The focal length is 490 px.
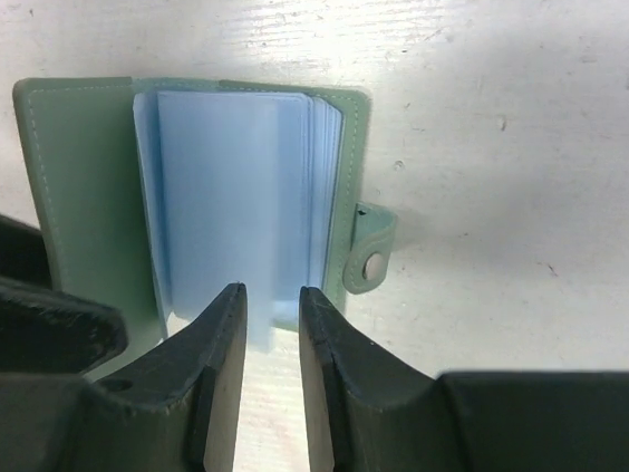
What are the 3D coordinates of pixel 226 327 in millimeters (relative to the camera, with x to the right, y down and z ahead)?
(-19, 20, 105)

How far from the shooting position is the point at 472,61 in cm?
16.9

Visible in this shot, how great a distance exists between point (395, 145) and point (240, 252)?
7.5cm

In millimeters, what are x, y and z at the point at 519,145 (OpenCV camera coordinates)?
(72, -32, 175)

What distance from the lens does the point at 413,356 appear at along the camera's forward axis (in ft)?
0.694

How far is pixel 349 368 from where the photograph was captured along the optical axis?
0.270 ft

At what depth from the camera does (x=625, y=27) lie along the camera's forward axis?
0.516 feet

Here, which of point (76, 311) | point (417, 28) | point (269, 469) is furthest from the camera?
point (269, 469)

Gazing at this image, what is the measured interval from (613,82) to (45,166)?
0.180m

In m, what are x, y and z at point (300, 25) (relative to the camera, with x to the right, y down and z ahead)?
(-0.005, -0.077, 0.176)

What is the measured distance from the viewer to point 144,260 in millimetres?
187

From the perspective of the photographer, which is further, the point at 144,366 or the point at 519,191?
the point at 519,191

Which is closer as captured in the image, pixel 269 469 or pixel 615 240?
pixel 615 240

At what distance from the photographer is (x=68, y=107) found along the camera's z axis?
14.0 cm

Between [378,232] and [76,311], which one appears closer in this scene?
[76,311]

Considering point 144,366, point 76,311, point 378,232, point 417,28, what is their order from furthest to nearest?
point 378,232, point 417,28, point 76,311, point 144,366

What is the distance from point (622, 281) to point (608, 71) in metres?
0.075

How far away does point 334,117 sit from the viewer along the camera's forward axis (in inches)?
7.17

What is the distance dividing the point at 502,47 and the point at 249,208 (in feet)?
0.350

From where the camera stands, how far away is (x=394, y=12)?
0.169 m

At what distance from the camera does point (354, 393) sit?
2.63 inches

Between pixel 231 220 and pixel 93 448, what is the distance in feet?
0.526

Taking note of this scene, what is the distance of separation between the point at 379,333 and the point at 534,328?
2.39 inches
